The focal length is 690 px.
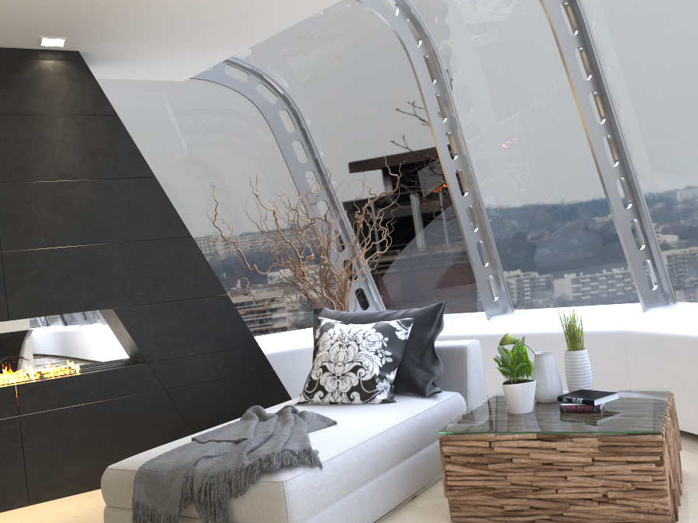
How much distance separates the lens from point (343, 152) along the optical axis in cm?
615

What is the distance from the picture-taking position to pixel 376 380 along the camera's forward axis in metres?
3.89

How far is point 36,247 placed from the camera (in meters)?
4.45

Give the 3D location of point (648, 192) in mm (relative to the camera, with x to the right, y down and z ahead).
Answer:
(1977, -458, 4493)

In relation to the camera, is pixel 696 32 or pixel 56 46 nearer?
pixel 696 32

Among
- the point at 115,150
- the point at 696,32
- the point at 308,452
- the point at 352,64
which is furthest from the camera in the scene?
the point at 352,64

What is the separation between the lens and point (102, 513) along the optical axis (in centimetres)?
398

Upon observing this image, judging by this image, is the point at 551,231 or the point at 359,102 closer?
the point at 551,231

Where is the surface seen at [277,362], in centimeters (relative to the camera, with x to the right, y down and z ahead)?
(-59, 84, 574)

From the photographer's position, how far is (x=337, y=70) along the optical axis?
577 centimetres

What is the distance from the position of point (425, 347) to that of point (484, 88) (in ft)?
6.90

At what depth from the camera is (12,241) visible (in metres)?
4.39

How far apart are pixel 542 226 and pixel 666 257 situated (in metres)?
0.92

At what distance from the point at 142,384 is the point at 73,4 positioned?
2417mm

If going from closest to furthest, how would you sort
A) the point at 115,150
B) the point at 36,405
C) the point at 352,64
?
the point at 36,405 < the point at 115,150 < the point at 352,64

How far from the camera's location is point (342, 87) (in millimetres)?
5870

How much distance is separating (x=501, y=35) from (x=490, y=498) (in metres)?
3.21

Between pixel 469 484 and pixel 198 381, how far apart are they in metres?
2.38

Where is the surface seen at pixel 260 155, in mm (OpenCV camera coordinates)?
(-789, -953, 6170)

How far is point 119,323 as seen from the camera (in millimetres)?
4752

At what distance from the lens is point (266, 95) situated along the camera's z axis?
20.5 feet

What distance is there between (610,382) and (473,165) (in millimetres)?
1921
